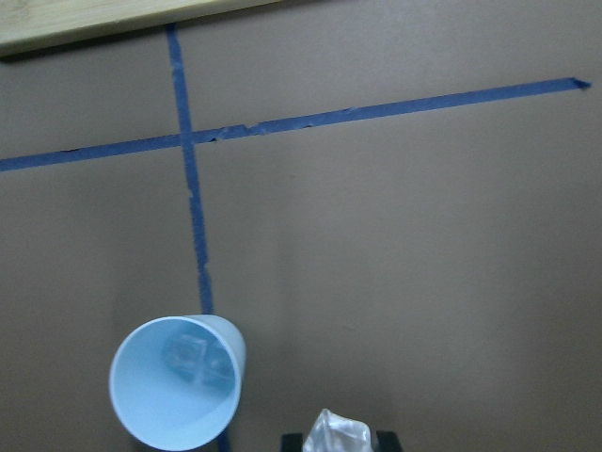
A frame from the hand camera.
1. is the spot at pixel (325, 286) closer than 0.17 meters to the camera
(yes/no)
no
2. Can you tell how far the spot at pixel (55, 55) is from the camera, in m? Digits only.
0.358
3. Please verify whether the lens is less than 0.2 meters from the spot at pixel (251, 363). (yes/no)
no
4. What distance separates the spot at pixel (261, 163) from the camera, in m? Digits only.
0.345
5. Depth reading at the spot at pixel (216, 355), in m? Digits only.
0.332
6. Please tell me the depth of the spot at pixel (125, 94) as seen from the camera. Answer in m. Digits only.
0.353
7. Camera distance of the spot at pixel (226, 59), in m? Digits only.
0.351
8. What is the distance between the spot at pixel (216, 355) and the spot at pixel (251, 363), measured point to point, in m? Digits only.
0.027
